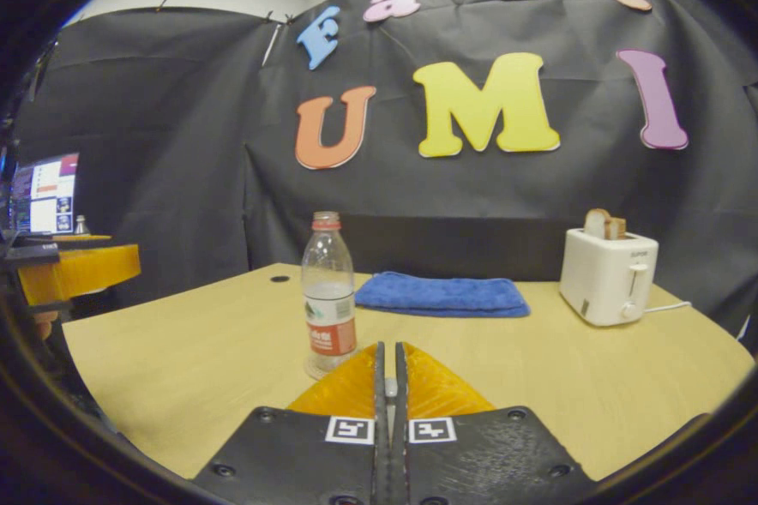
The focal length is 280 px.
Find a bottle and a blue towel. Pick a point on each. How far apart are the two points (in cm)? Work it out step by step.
Bottle: at (327, 261), depth ≈ 30.1 cm
Blue towel: at (404, 294), depth ≈ 56.9 cm
Difference across the image ≈ 15.7 cm
Depth difference = 56.9 − 30.1 = 26.8 cm
Distance = √(difference across the image² + depth difference²) = √(15.7² + 26.8²) = 31.1 cm
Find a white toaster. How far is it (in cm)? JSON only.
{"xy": [606, 279], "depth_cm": 32.9}
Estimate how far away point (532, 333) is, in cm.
37.8
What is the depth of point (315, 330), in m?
0.298
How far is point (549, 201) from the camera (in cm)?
55.8
